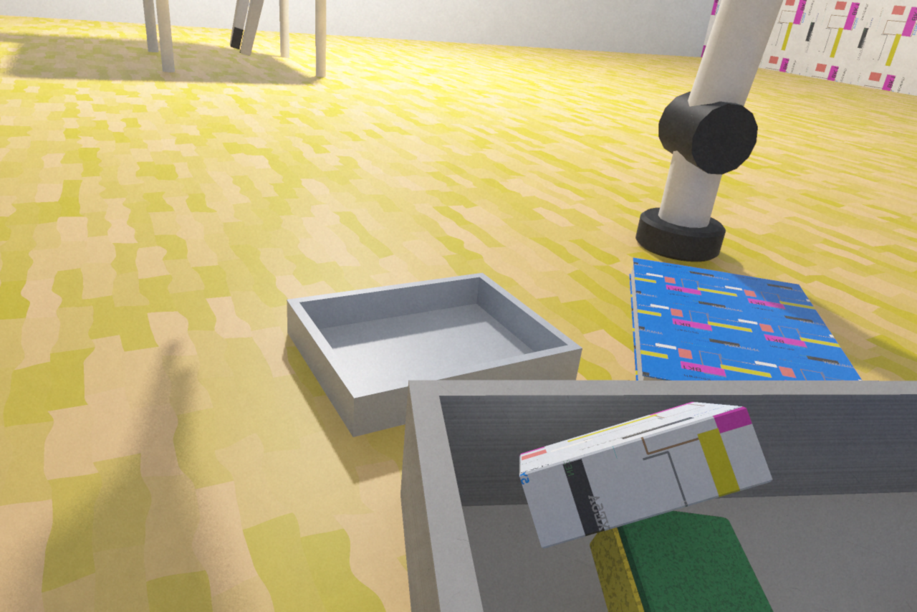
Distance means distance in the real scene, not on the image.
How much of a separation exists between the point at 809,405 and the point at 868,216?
0.79 m

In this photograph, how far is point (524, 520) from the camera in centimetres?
35.1

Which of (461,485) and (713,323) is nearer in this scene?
(461,485)

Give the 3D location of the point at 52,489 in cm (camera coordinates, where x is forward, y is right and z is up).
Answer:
(34.3, -21.2, -9.6)

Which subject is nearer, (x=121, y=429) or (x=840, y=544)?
(x=840, y=544)

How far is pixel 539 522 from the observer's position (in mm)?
239

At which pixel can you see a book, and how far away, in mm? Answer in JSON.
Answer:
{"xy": [727, 328], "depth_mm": 550}

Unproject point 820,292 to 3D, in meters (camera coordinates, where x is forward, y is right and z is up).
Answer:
(0.696, 0.384, 0.014)

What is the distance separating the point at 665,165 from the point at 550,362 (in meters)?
0.83

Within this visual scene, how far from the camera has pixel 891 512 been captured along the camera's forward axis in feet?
1.26

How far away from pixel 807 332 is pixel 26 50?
6.341 feet

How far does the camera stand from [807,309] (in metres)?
0.60

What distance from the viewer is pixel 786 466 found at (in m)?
0.38

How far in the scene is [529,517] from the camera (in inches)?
13.90

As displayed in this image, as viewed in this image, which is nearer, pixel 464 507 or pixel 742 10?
pixel 464 507

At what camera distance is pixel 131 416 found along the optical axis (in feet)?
1.32

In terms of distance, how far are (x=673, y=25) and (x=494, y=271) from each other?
12.248ft

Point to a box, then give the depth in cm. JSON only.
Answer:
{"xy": [640, 470], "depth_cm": 23.8}

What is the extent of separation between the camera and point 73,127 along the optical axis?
1024 millimetres
